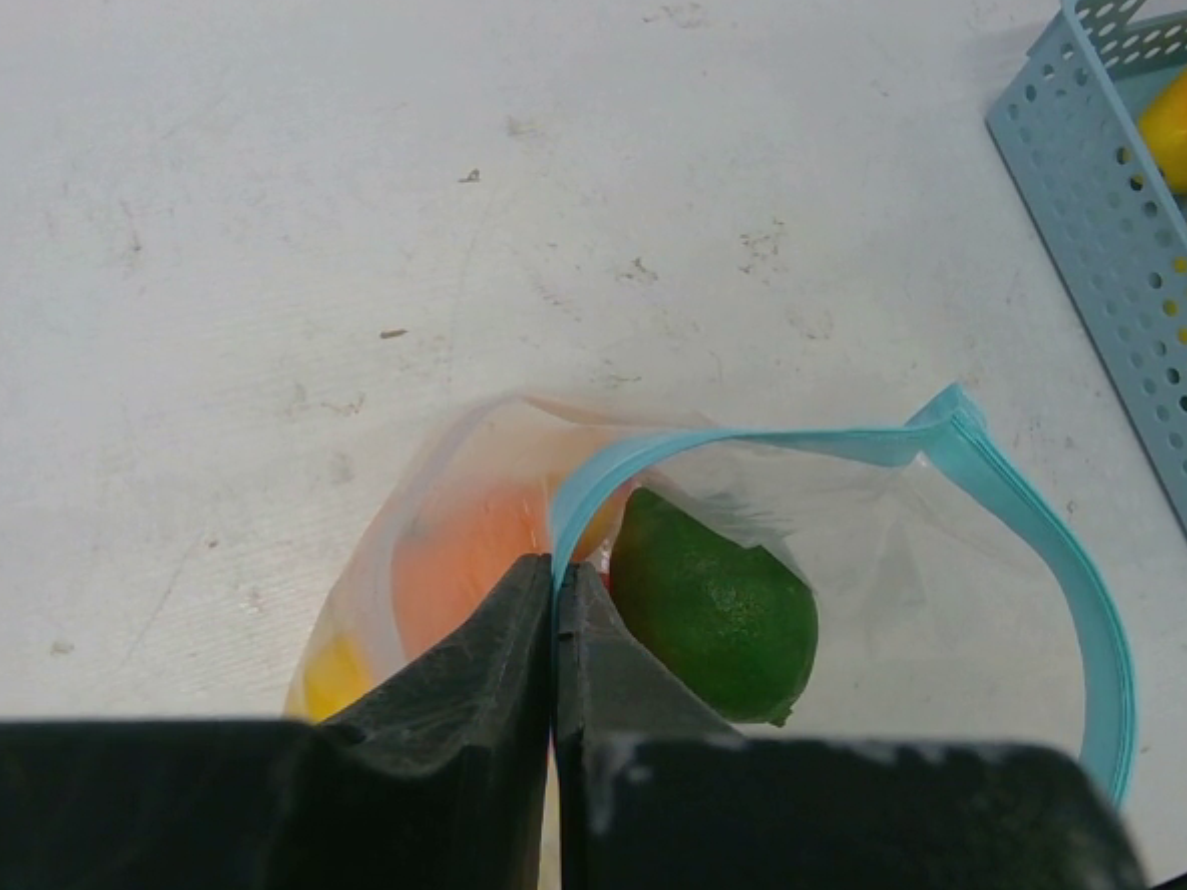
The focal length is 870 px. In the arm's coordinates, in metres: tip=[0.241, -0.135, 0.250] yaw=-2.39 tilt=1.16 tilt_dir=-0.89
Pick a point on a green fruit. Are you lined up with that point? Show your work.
Green fruit: at (714, 604)
Spot straight below the gripper: (489, 661)
Offset right in the image ≈ 0.065 m
Offset up in the image ≈ 0.012 m
Image right, in the arm's axes = (cos(yaw), sin(yaw)) = (cos(-2.39), sin(-2.39)) = (-0.731, -0.683)
Image up, in the arm's axes = (-sin(yaw), cos(yaw)) = (0.683, -0.731)
Move = offset right * image right + offset up * image up = 0.065 * (-0.731, -0.683) + 0.012 * (0.683, -0.731) = (-0.039, -0.053) m
Target = tip + move = (0.241, -0.135) + (-0.039, -0.053) = (0.202, -0.188) m
Distance to move = sqrt((-0.039)^2 + (-0.053)^2) = 0.066 m
Lined up (within 0.02 m)? 0.066 >= 0.02, so no
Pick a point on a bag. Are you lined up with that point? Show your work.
Bag: at (939, 560)
Spot straight below the gripper: (489, 661)
Offset right in the image ≈ 0.214 m
Offset up in the image ≈ 0.052 m
Image right, in the arm's axes = (cos(yaw), sin(yaw)) = (cos(-2.39), sin(-2.39)) = (-0.731, -0.683)
Image up, in the arm's axes = (-sin(yaw), cos(yaw)) = (0.683, -0.731)
Move = offset right * image right + offset up * image up = 0.214 * (-0.731, -0.683) + 0.052 * (0.683, -0.731) = (-0.121, -0.184) m
Target = tip + move = (0.241, -0.135) + (-0.121, -0.184) = (0.120, -0.319) m
Distance to move = sqrt((-0.121)^2 + (-0.184)^2) = 0.220 m
Lined up (within 0.02 m)? 0.220 >= 0.02, so no
